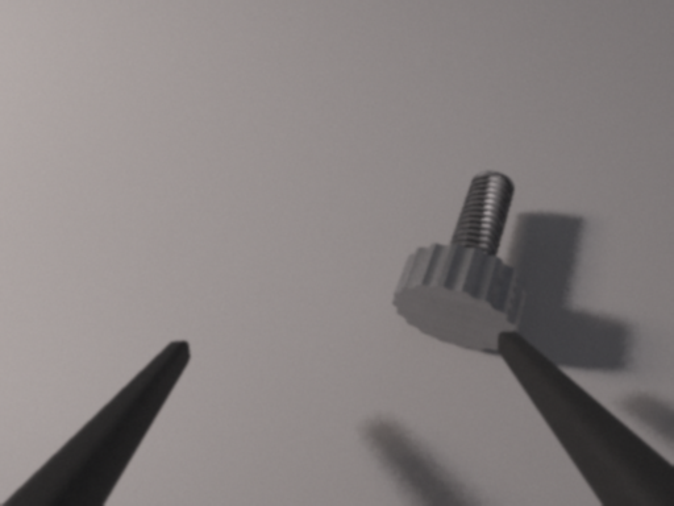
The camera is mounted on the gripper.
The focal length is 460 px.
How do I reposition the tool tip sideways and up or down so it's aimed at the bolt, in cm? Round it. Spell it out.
Right: three centimetres, up: two centimetres.
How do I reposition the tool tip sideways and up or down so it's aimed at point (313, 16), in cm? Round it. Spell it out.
Left: two centimetres, up: twelve centimetres.
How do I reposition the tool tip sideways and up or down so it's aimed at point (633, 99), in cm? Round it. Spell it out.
Right: thirteen centimetres, up: seven centimetres.
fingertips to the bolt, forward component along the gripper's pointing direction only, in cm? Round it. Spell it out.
One centimetre.
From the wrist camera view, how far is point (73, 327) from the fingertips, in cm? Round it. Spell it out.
Twelve centimetres.
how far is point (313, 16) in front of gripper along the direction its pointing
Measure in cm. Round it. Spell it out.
Twenty centimetres.
